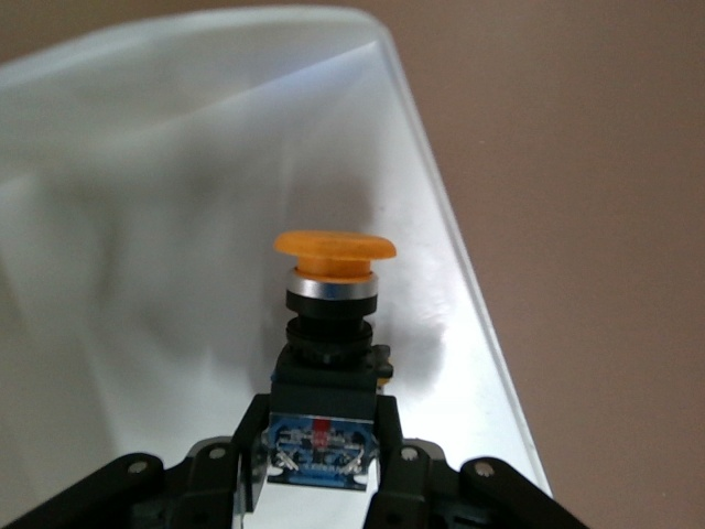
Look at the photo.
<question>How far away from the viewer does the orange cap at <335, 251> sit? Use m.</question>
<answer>0.13 metres</answer>
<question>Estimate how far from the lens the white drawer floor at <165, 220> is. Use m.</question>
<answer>0.17 metres</answer>
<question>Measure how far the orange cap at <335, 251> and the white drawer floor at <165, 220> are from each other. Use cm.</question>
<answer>8 centimetres</answer>
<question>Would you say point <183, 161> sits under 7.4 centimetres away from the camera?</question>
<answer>Nope</answer>
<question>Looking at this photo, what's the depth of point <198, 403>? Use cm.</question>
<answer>18 centimetres</answer>
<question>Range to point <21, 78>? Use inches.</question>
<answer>5 inches</answer>
